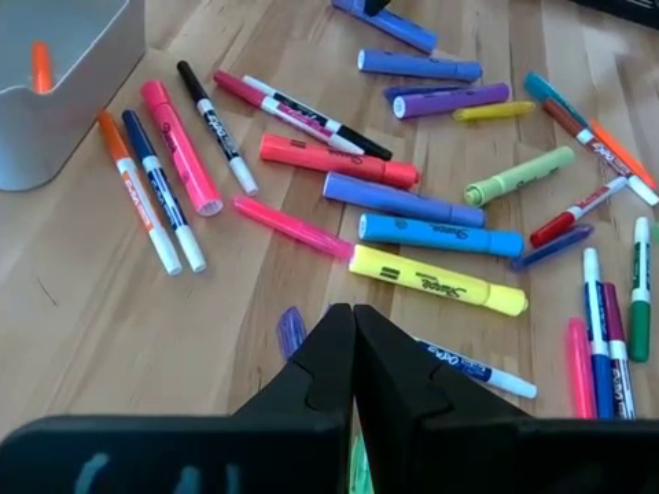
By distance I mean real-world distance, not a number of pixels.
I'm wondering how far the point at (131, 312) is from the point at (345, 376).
about 22 cm
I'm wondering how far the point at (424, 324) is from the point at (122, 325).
about 18 cm
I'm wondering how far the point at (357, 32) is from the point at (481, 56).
about 13 cm
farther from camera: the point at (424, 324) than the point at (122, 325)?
yes
